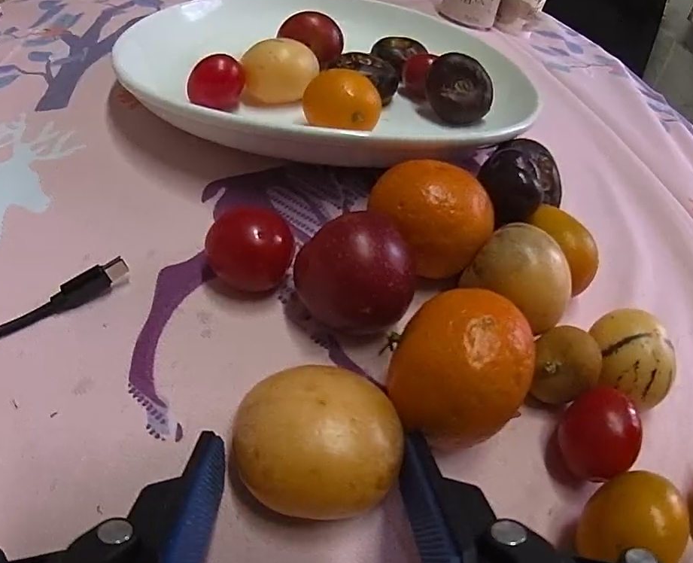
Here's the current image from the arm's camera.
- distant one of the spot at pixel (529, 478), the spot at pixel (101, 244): The spot at pixel (101, 244).
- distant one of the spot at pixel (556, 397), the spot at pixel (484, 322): The spot at pixel (556, 397).
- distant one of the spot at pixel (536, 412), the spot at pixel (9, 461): The spot at pixel (536, 412).
